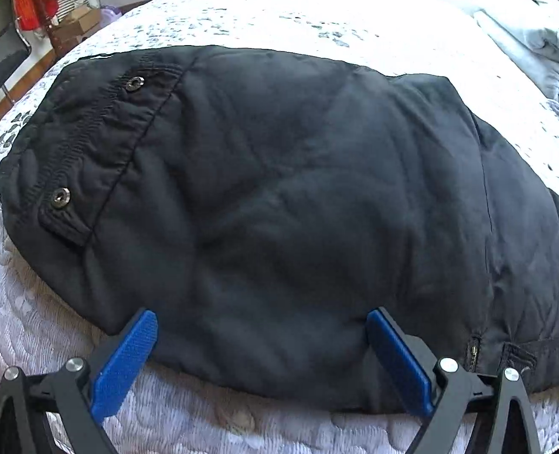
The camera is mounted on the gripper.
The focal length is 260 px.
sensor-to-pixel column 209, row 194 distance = 0.127 metres
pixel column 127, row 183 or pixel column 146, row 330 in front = pixel column 146, row 330
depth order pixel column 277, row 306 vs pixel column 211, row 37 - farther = pixel column 211, row 37
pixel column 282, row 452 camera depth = 0.107 metres
